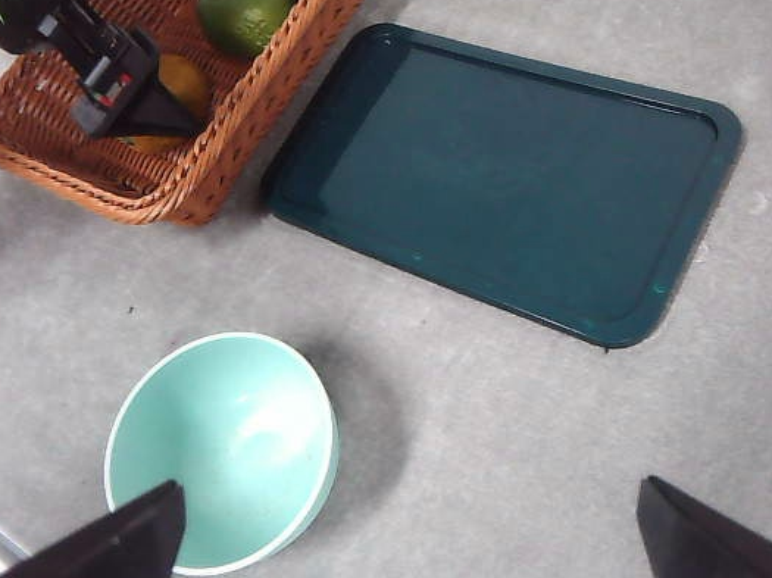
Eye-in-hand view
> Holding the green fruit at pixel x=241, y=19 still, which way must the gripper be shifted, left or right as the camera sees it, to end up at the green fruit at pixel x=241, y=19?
left
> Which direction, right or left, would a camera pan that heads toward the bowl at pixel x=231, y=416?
left
